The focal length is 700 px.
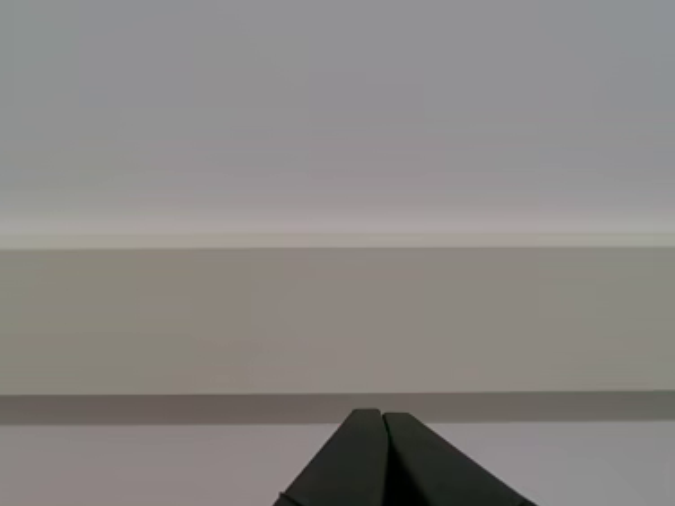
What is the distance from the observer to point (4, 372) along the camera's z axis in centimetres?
44.6

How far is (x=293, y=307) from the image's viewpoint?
44.1cm

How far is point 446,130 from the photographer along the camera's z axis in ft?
1.423

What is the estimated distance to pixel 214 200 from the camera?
439 millimetres

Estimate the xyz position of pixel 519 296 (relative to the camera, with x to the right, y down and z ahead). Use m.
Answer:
(0.116, 0.028, 0.444)

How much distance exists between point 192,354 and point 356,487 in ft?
1.266

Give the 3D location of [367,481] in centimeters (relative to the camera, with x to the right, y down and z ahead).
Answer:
(0.3, 2.6, 7.6)

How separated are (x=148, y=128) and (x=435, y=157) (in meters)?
0.176

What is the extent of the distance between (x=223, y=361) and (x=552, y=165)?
0.795 feet

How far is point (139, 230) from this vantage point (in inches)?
17.37

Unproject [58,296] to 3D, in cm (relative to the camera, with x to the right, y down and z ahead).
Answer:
(-17.6, 2.8, 43.3)

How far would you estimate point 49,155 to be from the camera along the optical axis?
0.429 m

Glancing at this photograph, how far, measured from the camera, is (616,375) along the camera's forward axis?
46.5cm

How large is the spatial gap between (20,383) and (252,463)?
0.552 ft

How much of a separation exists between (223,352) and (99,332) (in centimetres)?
8.0

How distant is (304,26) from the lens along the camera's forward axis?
0.417m

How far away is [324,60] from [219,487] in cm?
30.5

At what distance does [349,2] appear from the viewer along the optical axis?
41.5 cm
